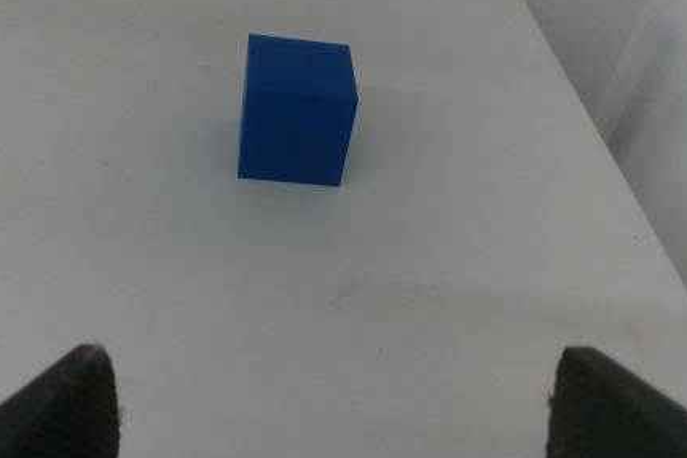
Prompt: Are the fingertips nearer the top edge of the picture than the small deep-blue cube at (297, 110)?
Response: no

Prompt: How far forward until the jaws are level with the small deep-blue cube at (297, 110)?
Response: 0.225 meters

